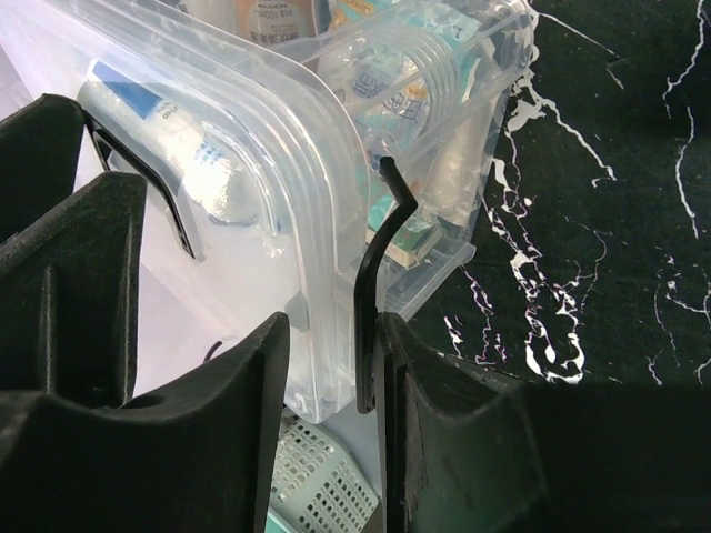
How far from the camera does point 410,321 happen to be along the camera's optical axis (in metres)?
0.372

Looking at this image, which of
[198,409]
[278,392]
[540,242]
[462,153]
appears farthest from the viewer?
[540,242]

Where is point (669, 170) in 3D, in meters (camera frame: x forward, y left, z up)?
(0.167, -0.121, 0.039)

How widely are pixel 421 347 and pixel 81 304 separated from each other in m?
0.107

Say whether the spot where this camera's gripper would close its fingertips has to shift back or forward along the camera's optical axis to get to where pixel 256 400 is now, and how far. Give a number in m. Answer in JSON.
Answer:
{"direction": "back", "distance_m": 0.056}

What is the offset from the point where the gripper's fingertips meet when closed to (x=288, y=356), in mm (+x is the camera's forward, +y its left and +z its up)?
(5, 16, -14)

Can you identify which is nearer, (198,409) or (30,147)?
(198,409)

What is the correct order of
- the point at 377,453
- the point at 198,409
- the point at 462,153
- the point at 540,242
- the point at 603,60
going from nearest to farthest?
the point at 198,409, the point at 603,60, the point at 462,153, the point at 540,242, the point at 377,453

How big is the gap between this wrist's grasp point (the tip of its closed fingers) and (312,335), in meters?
0.009

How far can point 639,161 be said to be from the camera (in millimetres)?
172

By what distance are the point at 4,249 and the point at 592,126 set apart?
208 millimetres

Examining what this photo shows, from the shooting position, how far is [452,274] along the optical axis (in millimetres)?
296

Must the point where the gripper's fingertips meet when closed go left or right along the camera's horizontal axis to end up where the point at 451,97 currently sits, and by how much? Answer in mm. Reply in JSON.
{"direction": "right", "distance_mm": 44}

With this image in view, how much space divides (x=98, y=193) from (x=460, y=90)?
129mm

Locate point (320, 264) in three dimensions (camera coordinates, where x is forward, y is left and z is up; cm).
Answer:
(12.8, 1.0, 0.2)

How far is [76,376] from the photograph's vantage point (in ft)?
0.470

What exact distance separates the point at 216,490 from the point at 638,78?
184 mm

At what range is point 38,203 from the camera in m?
0.188

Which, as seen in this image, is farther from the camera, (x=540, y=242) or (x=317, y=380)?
(x=540, y=242)

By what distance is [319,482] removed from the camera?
783 millimetres

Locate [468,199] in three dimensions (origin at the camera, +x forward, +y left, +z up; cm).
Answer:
(23.2, -5.9, 3.8)

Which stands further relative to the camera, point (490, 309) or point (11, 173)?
point (490, 309)

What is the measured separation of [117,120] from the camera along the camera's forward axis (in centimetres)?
15.4

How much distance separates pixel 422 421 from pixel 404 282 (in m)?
0.164

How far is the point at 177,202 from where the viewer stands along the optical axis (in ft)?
0.500

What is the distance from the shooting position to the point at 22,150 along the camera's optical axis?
176 mm

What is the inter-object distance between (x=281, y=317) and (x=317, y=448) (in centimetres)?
75.5
